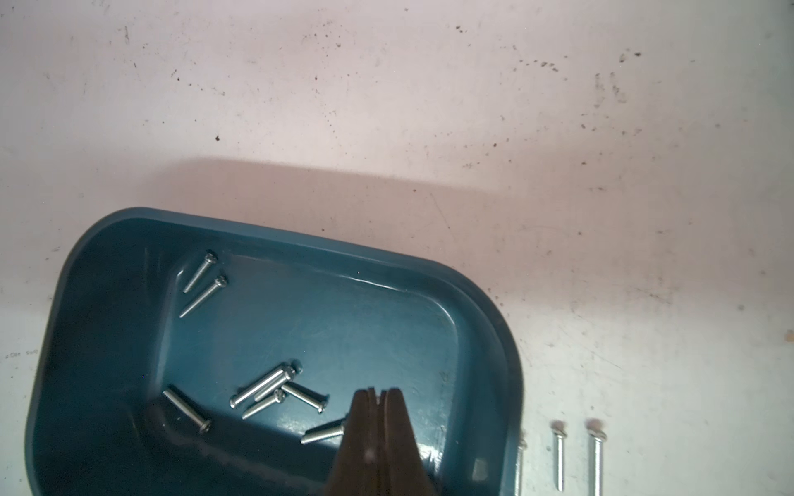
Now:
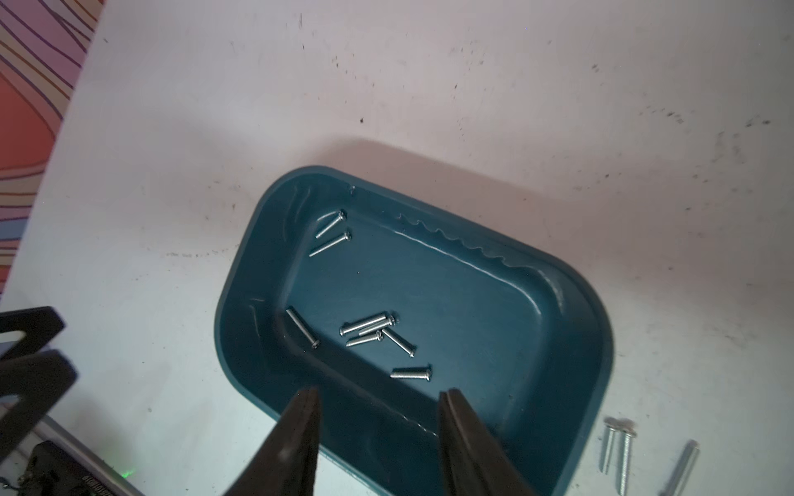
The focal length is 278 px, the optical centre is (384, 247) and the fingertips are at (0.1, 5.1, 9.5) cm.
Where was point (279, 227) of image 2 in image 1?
[139, 290]
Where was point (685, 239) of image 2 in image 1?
[588, 198]
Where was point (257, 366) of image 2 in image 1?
[128, 476]
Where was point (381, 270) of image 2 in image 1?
[269, 313]
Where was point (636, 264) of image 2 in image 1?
[544, 239]
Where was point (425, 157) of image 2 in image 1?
[296, 166]
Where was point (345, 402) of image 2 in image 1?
[248, 494]
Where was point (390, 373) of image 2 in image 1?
[301, 438]
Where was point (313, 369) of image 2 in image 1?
[205, 460]
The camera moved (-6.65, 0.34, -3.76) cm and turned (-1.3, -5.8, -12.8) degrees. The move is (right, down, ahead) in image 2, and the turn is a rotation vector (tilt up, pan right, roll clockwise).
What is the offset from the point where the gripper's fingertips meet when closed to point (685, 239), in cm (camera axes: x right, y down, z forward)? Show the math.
Match in image 1: (588, 198)
Lens distortion: small
With the camera's turn undone = (588, 198) rotated by (1.3, 5.8, 12.8) degrees = (643, 241)
Shift in x = 643 − 685 = -42 px
Pixels from centre = 643 − 384 = 259 px
Depth = (focal length × move right − pixels from centre × move ahead) / shift = (278 × (-6.65) − 259 × (-3.76)) / (-42) = (-1848.7 − (-973.84)) / (-42) = -874.86 / (-42) = 20.8 cm
Right of the camera = (x − centre x) × depth / focal length = (685 − 384) × 20.8 / 278 = 22.5 cm
Down from the camera = (y − centre y) × depth / focal length = (239 − 247) × 20.8 / 278 = -0.6 cm
Offset = (right, down, depth) − fingertips = (22.5, -0.6, 20.8) − (0.1, 5.1, 9.5) = (22.4, -5.7, 11.3) cm
Between the fingers? no
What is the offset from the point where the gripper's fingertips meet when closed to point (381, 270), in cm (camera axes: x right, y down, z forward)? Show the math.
Match in image 1: (269, 313)
Lens distortion: small
With the camera's turn undone = (269, 313) rotated by (1.3, 5.8, 12.8) degrees = (291, 281)
Shift in x = 291 − 381 = -90 px
Pixels from centre = 291 − 384 = -93 px
Depth = (focal length × move right − pixels from centre × move ahead) / shift = (278 × (-6.65) − (-93) × (-3.76)) / (-90) = (-1848.7 − 349.68) / (-90) = -2198.38 / (-90) = 24.4 cm
Right of the camera ≈ -0.3 cm
Down from the camera ≈ 1.8 cm
Offset = (right, down, depth) − fingertips = (-0.3, 1.8, 24.4) − (0.1, 5.1, 9.5) = (-0.4, -3.3, 14.9) cm
Between the fingers? no
